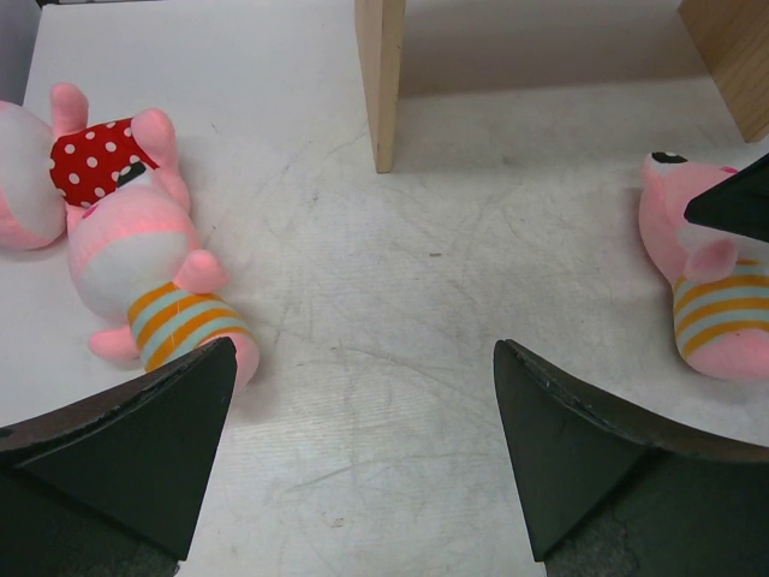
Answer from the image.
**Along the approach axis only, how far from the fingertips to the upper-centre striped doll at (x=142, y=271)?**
around 13 cm

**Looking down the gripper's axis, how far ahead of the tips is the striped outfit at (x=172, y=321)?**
around 10 cm

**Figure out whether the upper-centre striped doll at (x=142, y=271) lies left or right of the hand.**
left

